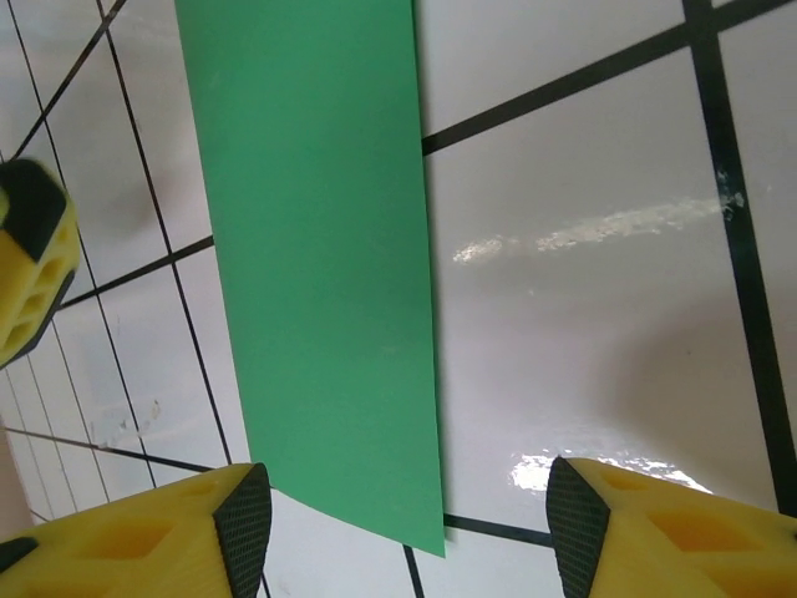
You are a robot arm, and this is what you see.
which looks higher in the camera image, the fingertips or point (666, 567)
the fingertips
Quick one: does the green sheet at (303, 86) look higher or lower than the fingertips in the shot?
higher
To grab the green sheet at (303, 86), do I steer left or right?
left
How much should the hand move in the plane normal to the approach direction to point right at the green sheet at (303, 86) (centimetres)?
left by 2.9, then up by 6.6
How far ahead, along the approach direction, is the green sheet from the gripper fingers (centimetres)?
8.4
